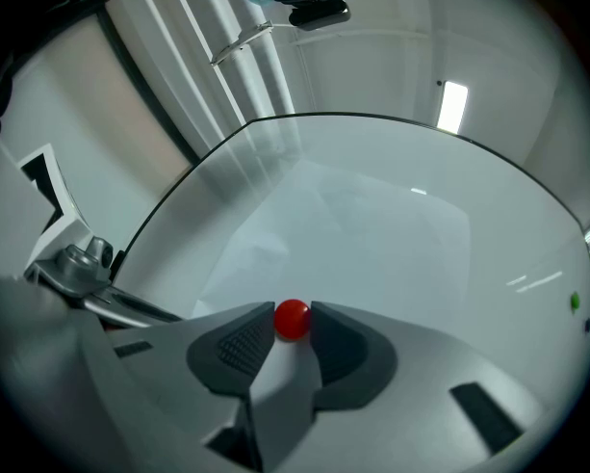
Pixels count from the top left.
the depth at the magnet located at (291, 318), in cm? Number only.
11.0
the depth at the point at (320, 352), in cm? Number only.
9.4
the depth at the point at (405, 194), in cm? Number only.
13.0
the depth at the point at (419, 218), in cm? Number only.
11.3
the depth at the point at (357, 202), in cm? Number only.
13.9
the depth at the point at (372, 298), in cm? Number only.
9.6
